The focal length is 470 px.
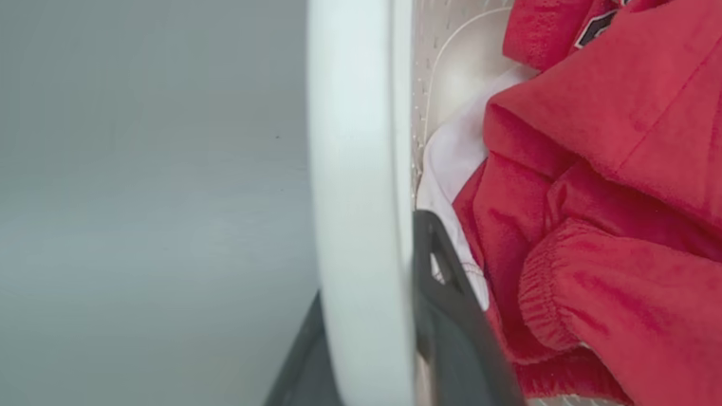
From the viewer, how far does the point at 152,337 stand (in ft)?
0.814

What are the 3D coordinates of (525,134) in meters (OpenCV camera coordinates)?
(0.063, -0.026, 0.174)

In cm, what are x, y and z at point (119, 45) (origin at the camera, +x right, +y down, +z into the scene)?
(-12.9, -8.4, 25.5)

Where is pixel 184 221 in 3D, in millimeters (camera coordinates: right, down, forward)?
(-89, 10, 242)

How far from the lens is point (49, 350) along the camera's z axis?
0.250 meters

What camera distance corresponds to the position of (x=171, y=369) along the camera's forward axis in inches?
9.60

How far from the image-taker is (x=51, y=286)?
0.819ft

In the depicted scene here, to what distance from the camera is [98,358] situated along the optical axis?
0.250m

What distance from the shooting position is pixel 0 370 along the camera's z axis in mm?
249

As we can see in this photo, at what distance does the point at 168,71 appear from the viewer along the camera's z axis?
24.5 centimetres

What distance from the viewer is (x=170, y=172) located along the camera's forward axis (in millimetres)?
242

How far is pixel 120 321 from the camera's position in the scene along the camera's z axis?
251 millimetres

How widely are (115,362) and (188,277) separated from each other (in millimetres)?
63
